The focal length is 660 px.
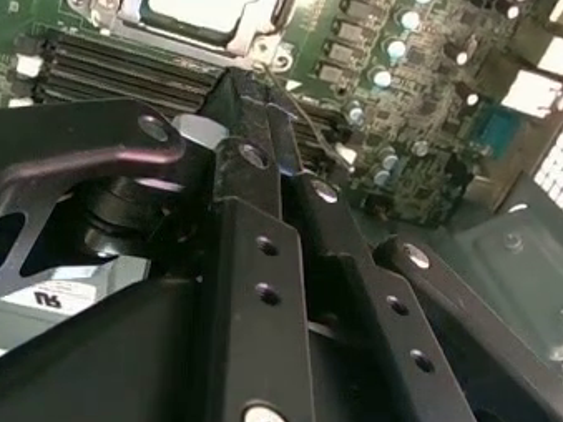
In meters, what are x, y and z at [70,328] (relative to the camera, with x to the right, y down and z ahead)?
(-0.024, 0.013, 0.073)

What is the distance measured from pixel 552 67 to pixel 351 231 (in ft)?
0.68

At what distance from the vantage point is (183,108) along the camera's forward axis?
0.980 feet

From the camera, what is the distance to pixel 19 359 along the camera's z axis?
6.6cm

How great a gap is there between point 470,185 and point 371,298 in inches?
9.32

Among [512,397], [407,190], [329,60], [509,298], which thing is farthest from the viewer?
[407,190]

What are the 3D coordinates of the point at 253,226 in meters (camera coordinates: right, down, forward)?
(-0.004, 0.002, 0.095)

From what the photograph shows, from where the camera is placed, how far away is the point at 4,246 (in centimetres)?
8.9

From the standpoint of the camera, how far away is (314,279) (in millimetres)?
108

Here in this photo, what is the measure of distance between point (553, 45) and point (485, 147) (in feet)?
0.21

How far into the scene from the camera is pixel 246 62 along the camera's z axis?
0.29 meters

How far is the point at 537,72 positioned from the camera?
0.945 ft

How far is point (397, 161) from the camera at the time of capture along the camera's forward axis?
33.3 cm

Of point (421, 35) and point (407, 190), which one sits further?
point (407, 190)

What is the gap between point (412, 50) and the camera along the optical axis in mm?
303

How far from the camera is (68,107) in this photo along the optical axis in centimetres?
10.0

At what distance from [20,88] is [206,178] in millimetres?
185

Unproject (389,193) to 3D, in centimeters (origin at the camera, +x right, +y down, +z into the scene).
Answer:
(5.4, -0.9, 34.3)

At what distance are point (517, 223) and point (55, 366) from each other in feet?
0.84

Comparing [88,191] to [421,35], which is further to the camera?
[421,35]

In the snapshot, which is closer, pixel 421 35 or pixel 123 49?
pixel 123 49

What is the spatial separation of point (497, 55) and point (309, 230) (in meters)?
0.23

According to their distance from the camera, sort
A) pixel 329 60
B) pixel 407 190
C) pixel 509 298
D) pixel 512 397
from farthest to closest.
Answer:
pixel 407 190
pixel 329 60
pixel 509 298
pixel 512 397
